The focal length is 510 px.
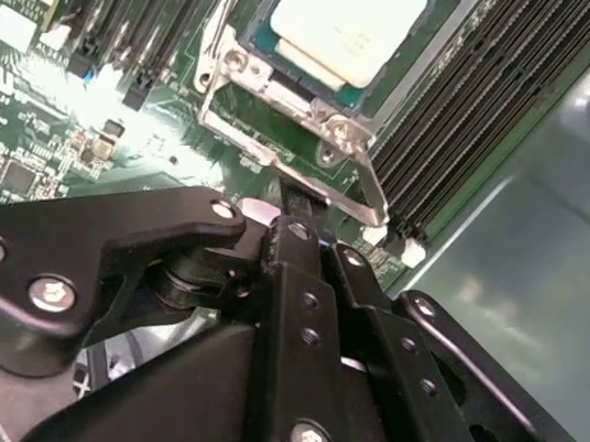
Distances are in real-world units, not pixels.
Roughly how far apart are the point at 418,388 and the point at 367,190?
5.05 inches

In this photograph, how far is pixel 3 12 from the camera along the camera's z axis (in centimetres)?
17.1

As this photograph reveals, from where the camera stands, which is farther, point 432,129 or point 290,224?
point 432,129

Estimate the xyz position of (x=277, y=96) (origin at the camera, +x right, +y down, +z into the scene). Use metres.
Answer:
(-0.007, -0.047, 0.190)

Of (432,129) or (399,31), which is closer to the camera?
(399,31)

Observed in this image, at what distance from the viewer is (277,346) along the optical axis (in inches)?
2.99

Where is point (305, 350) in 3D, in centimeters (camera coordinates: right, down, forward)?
(0.2, 2.0, 7.8)

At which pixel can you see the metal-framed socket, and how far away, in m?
(287, 96), 0.190 m

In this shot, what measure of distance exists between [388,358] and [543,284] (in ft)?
0.353

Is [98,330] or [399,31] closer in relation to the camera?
[98,330]

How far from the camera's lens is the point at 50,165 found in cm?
19.8

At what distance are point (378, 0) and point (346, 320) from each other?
119 millimetres

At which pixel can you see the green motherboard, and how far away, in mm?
(7,113), 187 mm

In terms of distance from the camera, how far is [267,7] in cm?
17.7

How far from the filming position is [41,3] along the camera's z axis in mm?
172

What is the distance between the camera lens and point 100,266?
0.077 meters

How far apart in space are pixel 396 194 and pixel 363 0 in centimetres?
7.9

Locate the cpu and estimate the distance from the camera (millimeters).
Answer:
(356, 0), 175 millimeters

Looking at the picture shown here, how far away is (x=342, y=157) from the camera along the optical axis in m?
0.210

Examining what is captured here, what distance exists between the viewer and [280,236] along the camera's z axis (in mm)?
117
